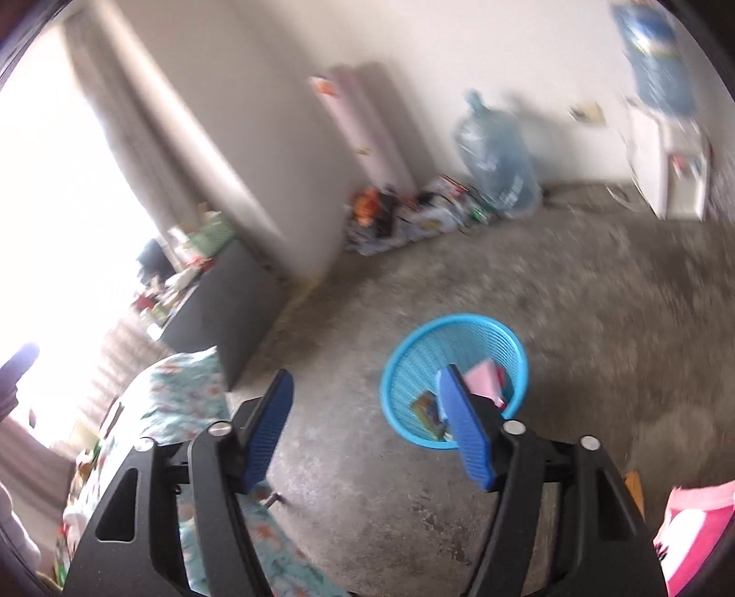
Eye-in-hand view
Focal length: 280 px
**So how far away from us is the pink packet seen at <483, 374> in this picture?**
51.3 cm.

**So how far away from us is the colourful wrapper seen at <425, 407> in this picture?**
53.7 cm.

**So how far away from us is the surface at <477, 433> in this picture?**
7.6 cm.

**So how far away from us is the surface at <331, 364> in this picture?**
92.8 cm.

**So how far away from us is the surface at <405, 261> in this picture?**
110.8 cm.

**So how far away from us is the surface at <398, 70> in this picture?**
89.8 cm.

